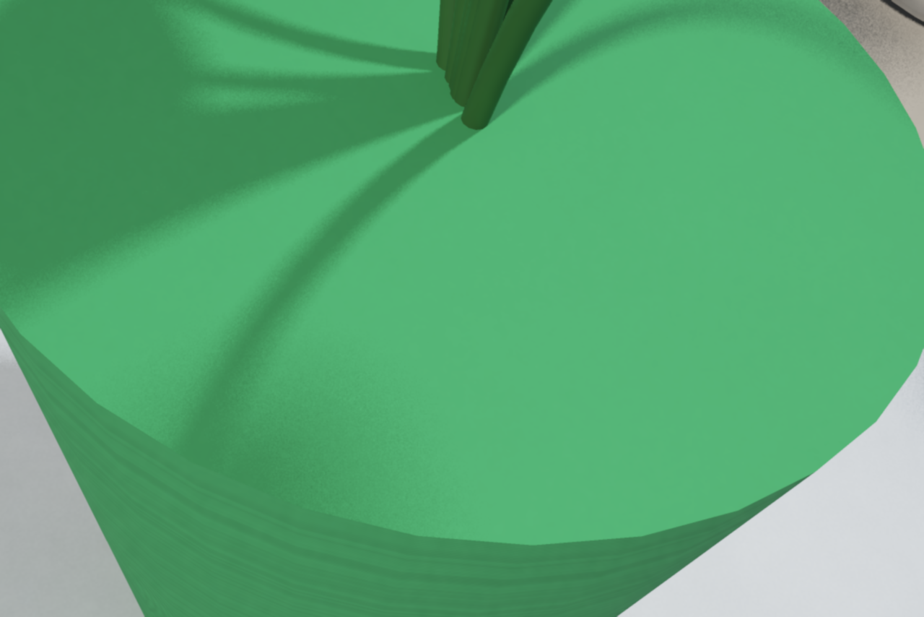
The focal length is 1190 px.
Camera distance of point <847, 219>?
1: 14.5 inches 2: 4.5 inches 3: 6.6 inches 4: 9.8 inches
3
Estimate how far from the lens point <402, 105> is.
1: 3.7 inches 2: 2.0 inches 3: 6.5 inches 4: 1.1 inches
3
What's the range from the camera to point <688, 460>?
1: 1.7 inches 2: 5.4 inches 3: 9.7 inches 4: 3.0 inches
2
